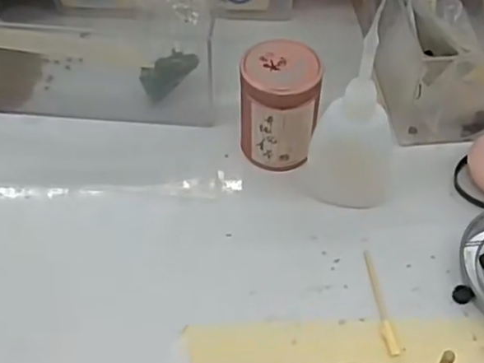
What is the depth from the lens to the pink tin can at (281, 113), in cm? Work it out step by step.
Opposite edges: (281, 39), (281, 172)
True span across the view: about 7.6 cm
Apparent span = 172 - 39 = 133 px
Focal length: about 630 px
Depth = focal length * true span / apparent span = 630 * 7.6 / 133 = 36.0 cm
